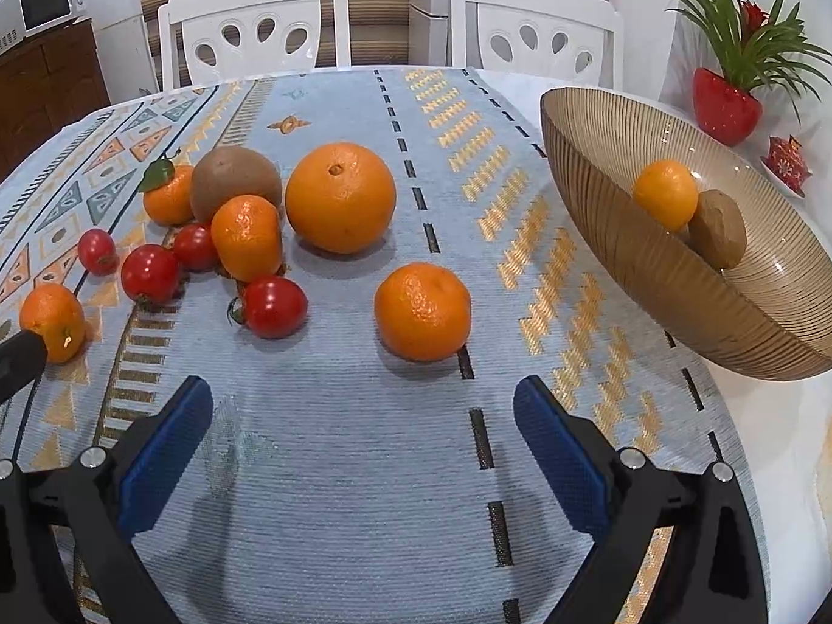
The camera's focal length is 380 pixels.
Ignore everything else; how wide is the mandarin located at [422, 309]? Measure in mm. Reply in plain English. The mandarin located at [422, 309] is approximately 40 millimeters in width.
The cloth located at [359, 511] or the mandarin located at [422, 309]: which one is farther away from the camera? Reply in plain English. Depth comparison of the cloth located at [359, 511] and the mandarin located at [422, 309]: the farther is the mandarin.
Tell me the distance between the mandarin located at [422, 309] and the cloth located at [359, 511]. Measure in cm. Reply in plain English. The estimated distance from the cloth located at [359, 511] to the mandarin located at [422, 309] is 8.1 centimeters.
